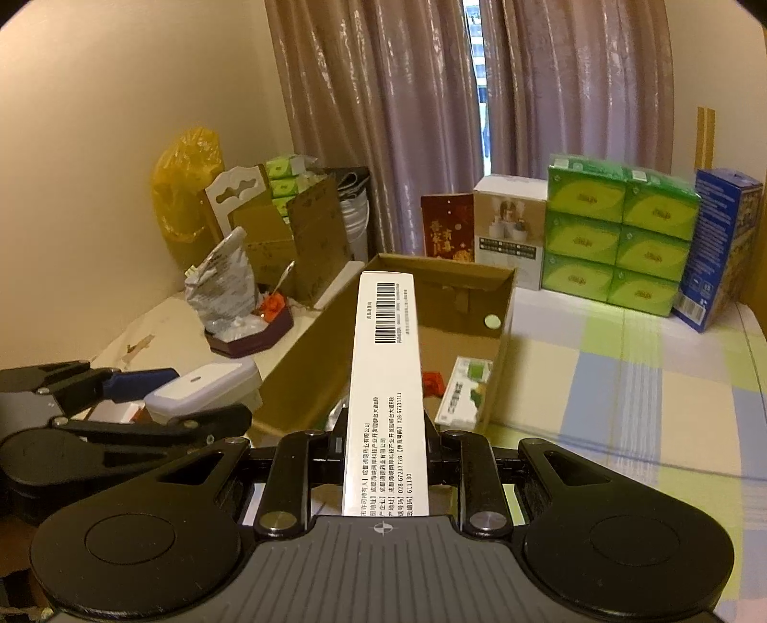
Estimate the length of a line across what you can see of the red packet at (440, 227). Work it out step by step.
True span ≈ 9.4 cm
Edges: (423, 228), (473, 227)
Span in pixels = √((473 − 423)² + (228 − 227)²) = 50 px
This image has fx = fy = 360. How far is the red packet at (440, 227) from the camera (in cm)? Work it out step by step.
Depth = focal length × true span ÷ span in pixels = 360 × 9.4 ÷ 50 = 67.7 cm
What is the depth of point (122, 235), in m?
1.200
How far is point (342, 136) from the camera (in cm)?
164.7
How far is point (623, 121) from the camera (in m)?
0.967
